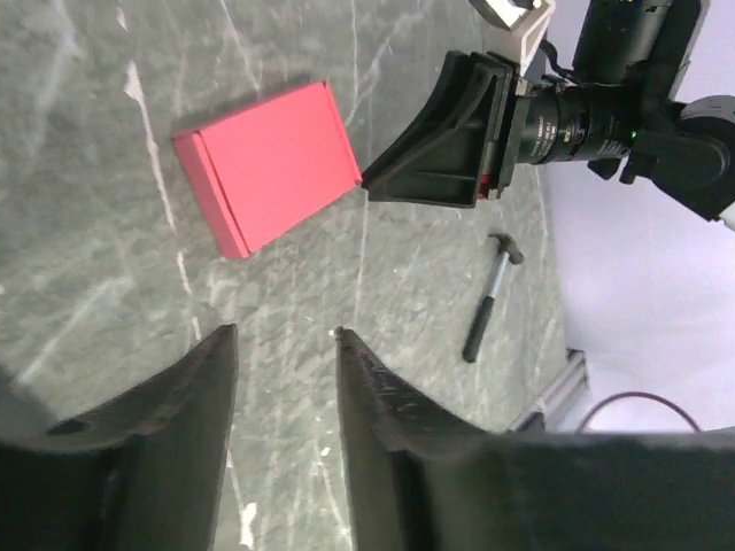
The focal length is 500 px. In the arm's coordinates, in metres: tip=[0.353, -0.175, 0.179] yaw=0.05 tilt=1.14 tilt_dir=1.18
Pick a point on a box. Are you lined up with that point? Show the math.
Box: pixel (269, 160)
Spot straight below the gripper: (86, 325)
Gap right in the picture: about 0.101 m
Gap up in the picture: about 0.108 m
Picture right, in the arm's axes = (cos(yaw), sin(yaw)) = (cos(0.05), sin(0.05)) = (0.999, 0.050)
Picture up, in the arm's axes = (-sin(yaw), cos(yaw)) = (-0.050, 0.999)
Move = gap right * picture right + gap up * picture up = 0.101 * (0.999, 0.050) + 0.108 * (-0.050, 0.999) = (0.095, 0.113) m
Target = tip + move = (0.353, -0.175) + (0.095, 0.113) = (0.448, -0.062) m
Distance to move = sqrt(0.095^2 + 0.113^2) = 0.148 m
Lined up (within 0.02 m)? 0.148 >= 0.02, so no
